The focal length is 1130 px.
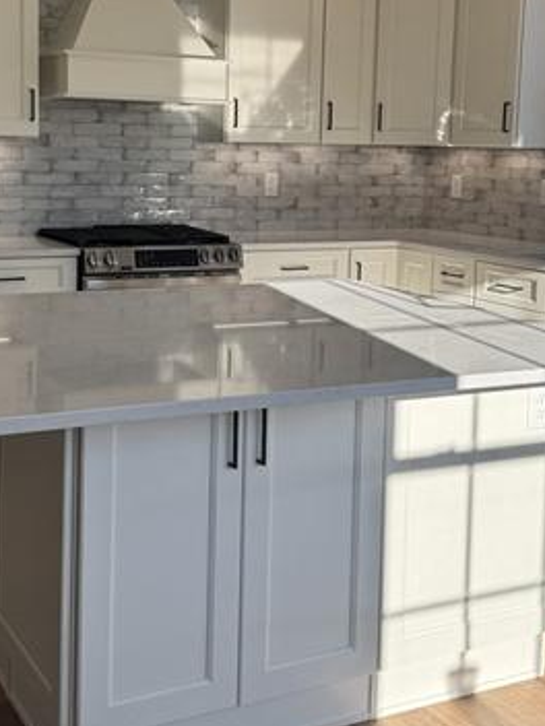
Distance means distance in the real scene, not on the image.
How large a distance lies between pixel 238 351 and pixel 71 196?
9.86 feet

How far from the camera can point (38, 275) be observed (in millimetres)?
4676

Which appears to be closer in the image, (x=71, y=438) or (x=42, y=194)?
(x=71, y=438)

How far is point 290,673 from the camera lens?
2.69 metres

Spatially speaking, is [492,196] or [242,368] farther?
[492,196]

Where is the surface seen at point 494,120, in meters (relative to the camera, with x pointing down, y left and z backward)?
(-1.15, -1.05, -5.34)

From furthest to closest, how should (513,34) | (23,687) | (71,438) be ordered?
(513,34) > (23,687) > (71,438)

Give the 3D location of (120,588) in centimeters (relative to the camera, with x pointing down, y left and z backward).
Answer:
(47, 32, -241)

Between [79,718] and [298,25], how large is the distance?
385 centimetres

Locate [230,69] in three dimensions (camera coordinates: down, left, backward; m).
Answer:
(-1.40, 0.20, -5.27)

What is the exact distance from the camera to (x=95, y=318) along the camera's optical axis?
9.54ft

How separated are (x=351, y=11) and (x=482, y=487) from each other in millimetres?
3369

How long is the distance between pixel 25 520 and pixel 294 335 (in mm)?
763

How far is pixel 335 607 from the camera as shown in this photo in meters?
2.72

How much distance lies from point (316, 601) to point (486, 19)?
140 inches

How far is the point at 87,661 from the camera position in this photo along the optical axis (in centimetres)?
240

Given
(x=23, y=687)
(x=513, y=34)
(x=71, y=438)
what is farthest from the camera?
(x=513, y=34)

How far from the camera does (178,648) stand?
2518 millimetres

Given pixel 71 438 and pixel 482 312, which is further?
pixel 482 312

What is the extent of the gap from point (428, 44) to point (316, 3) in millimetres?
612

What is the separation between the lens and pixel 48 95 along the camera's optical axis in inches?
196

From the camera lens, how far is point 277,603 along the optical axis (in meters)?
2.63

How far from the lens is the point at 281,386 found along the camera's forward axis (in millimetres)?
2213
